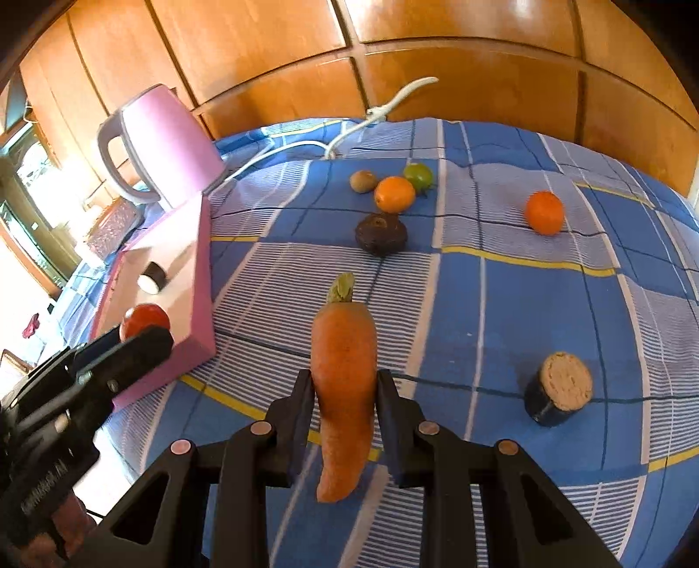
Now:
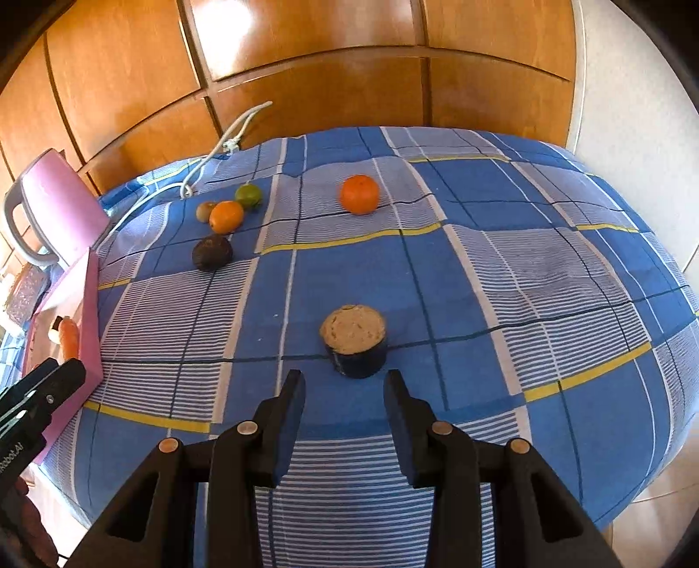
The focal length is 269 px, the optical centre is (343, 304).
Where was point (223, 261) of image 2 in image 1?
[396, 248]
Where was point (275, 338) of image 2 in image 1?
[470, 363]
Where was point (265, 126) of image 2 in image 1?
[418, 101]
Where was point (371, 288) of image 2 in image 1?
[562, 328]
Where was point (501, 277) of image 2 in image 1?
[654, 345]
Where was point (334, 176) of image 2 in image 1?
[507, 180]
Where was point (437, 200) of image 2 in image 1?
[610, 242]
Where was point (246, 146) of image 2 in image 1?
[394, 118]
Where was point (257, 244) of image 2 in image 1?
[434, 238]
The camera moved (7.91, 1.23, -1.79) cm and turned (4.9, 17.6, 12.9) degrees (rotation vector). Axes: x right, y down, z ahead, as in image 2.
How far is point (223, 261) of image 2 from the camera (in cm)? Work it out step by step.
In image 1: (396, 248)
Lens distortion: too large to triangulate
Depth: about 22.6 cm
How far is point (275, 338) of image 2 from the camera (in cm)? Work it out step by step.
In image 1: (470, 363)
Lens distortion: too large to triangulate
Depth: about 17.1 cm
